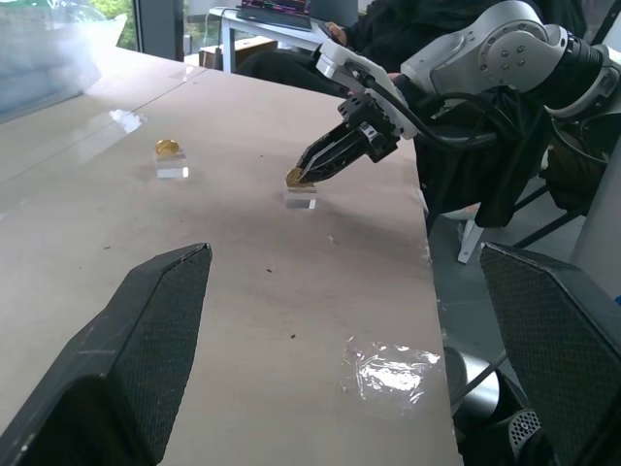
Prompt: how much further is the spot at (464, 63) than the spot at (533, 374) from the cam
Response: Around 23.5 cm

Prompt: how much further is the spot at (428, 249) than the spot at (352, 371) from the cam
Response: Around 12.4 cm

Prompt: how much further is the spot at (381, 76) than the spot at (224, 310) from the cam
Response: Around 5.8 cm

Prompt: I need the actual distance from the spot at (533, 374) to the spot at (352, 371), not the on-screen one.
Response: Around 16.3 cm

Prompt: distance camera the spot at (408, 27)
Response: Around 92.7 cm

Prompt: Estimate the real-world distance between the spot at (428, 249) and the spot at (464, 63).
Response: Around 16.1 cm

